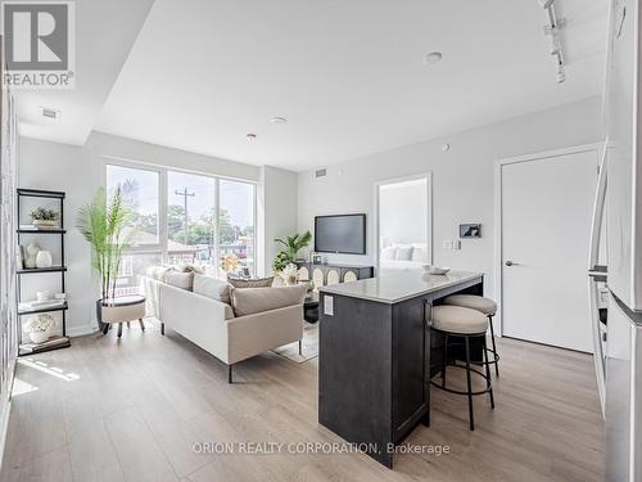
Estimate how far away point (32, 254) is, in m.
3.322
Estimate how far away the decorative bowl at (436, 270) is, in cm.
259.6
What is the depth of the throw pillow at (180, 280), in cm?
329.5
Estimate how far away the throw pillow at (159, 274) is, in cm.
387.5
